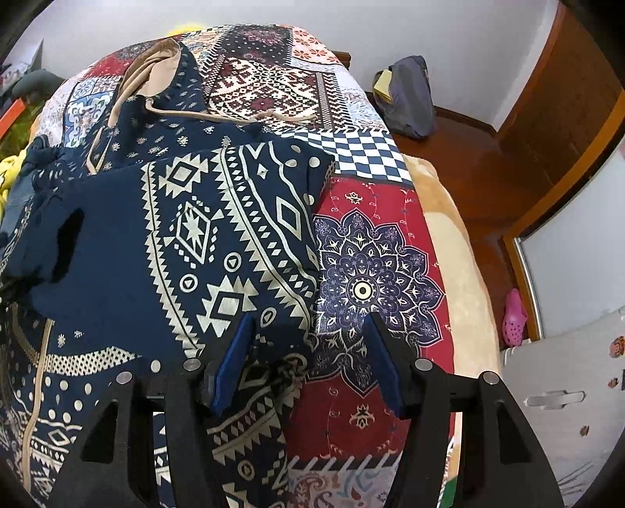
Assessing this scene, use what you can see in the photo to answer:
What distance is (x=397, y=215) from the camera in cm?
17.5

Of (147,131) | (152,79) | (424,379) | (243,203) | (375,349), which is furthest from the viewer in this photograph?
(152,79)

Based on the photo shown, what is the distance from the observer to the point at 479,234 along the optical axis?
85.2 centimetres

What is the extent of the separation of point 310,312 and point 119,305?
12.6 cm

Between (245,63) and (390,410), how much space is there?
0.49 m

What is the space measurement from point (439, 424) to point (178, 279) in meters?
0.14

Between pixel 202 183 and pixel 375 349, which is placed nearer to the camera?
pixel 375 349

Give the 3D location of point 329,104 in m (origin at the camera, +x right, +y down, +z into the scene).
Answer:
(0.035, -0.220, 0.293)

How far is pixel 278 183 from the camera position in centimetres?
14.4

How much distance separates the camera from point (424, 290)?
0.14 meters

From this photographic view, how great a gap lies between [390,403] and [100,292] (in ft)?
0.61

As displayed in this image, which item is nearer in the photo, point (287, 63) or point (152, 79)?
point (152, 79)

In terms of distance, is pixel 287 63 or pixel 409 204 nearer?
pixel 409 204

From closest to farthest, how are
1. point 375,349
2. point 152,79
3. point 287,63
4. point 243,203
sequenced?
point 375,349 → point 243,203 → point 152,79 → point 287,63

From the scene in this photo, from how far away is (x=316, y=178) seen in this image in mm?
159

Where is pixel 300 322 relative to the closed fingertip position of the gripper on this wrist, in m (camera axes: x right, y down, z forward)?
(-0.003, -0.006, -0.019)

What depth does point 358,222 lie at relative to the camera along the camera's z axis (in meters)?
0.17

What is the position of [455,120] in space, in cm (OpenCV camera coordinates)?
(106.4, -97.9, 124.8)

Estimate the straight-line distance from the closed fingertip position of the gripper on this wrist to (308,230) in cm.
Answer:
5.4

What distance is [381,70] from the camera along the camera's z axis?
3.178 feet

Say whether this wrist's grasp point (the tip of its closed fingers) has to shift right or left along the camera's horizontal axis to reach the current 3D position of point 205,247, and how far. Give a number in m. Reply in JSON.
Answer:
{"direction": "left", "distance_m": 0.060}

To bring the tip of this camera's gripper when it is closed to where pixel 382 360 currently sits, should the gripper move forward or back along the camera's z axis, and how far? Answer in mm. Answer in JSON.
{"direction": "back", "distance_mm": 45}

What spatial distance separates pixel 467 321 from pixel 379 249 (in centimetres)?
8.9

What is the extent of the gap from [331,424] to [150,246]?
0.504 feet

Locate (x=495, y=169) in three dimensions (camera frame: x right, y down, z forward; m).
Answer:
(1.215, -0.570, 1.096)

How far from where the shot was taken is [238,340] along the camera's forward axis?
8.9cm

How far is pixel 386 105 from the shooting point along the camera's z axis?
1.01 m
